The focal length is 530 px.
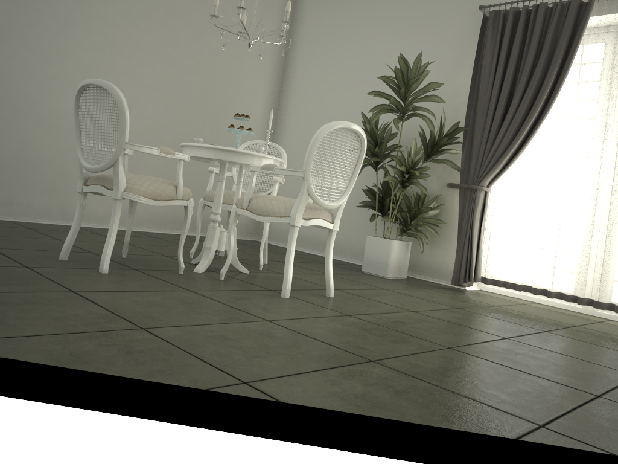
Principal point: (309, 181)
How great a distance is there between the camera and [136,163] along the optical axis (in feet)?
18.8

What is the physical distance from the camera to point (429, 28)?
18.6 ft

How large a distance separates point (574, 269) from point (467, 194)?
1.06 meters

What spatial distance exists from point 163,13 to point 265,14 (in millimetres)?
1505

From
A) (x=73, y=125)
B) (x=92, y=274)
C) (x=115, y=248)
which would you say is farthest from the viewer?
(x=73, y=125)

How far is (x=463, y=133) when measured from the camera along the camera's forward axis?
16.3 ft

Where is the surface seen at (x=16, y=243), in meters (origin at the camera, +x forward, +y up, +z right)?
(3.55, -0.41, -1.95)

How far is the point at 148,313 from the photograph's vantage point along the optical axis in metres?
2.17

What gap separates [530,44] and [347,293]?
2.79 metres

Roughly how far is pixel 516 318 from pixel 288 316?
190 centimetres

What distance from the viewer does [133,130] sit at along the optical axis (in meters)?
5.68

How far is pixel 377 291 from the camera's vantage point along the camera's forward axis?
12.8 feet

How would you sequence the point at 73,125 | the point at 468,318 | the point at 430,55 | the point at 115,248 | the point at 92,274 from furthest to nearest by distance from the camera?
the point at 430,55, the point at 73,125, the point at 115,248, the point at 468,318, the point at 92,274

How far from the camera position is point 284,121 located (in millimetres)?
7004

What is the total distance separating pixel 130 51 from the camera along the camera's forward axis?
5593 mm

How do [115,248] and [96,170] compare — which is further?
[115,248]

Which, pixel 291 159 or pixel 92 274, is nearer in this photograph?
pixel 92 274

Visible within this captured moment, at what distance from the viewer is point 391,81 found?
194 inches

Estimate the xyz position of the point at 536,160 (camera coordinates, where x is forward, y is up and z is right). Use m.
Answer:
(4.64, 0.18, 1.98)

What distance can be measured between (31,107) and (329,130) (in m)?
3.33

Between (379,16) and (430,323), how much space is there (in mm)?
4190

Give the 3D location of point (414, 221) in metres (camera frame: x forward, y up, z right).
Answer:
(5.11, -0.38, 1.02)

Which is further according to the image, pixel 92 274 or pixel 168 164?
pixel 168 164
